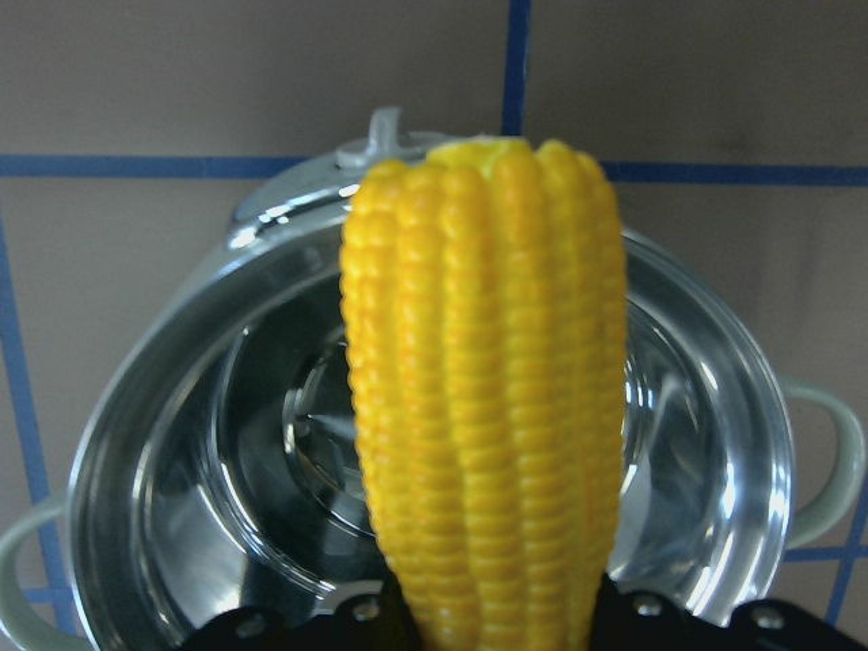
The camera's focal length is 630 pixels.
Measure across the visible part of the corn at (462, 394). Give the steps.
Physical size ≈ 4.6 cm
Edges: (353, 394), (623, 394)
Size in pixels = 623 - 353 = 270 px
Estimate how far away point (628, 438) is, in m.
0.248
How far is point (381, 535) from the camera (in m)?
0.111
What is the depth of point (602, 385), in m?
0.103
